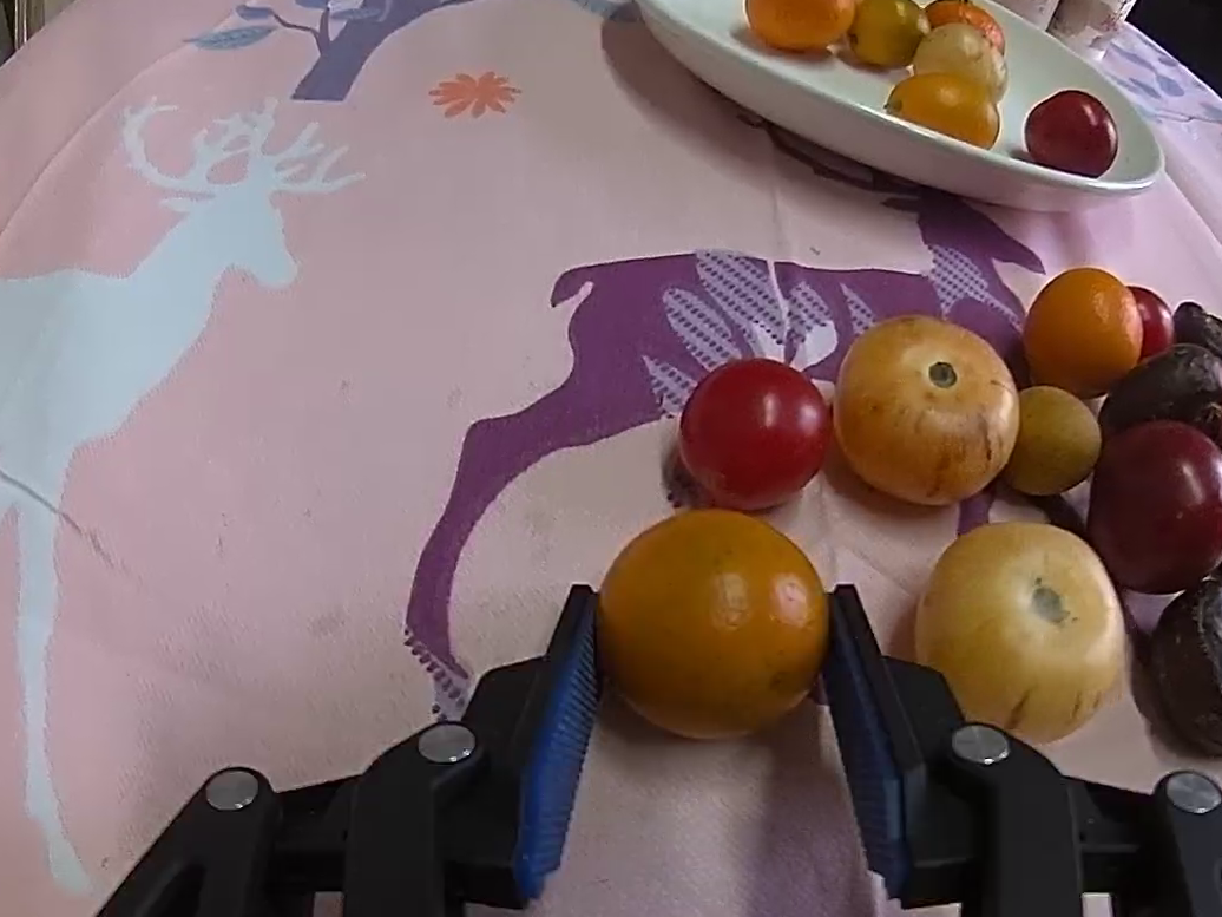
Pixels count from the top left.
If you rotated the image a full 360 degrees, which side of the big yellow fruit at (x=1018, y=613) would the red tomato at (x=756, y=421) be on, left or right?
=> left
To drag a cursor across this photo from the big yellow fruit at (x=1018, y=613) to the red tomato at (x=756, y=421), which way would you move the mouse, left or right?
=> left
